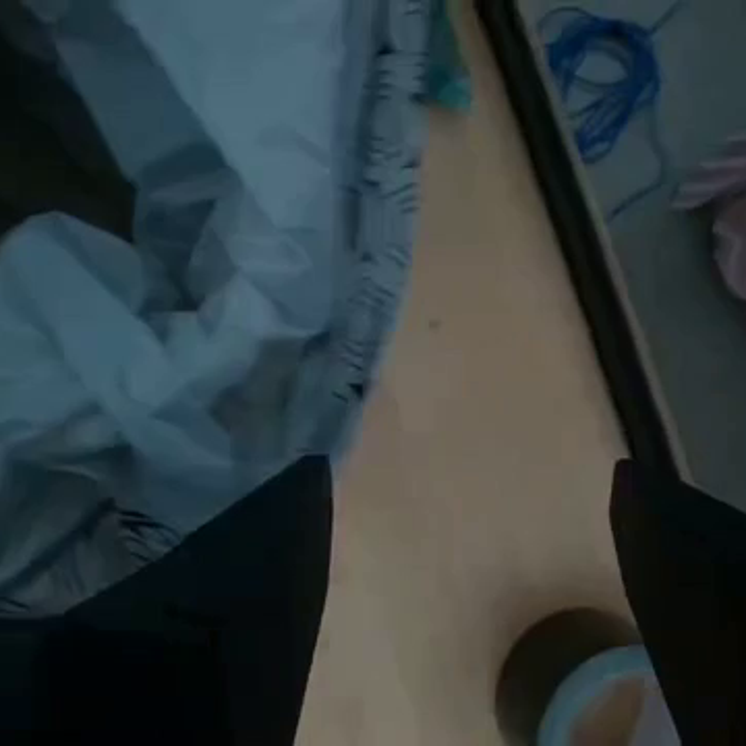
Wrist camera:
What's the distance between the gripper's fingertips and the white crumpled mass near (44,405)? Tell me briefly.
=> Looks like 6.5 centimetres.
